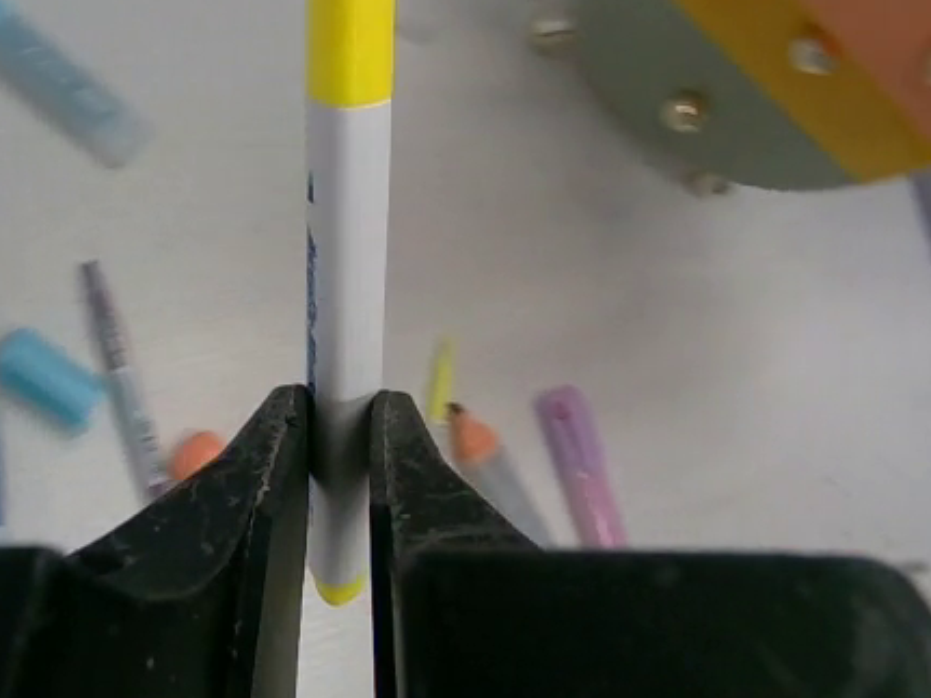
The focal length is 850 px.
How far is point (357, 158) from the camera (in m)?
0.122
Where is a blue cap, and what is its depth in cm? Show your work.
Location: (29, 366)
Opposite edges: (28, 404), (63, 353)
Span in the image = √((63 − 28)² + (404 − 353)²) = 62 px
True span ≈ 2.3 cm
Distance from the camera = focal length × true span ÷ span in the image = 850 × 2.3 ÷ 62 = 31.5 cm
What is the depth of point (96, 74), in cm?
36.5
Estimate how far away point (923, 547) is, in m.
0.609
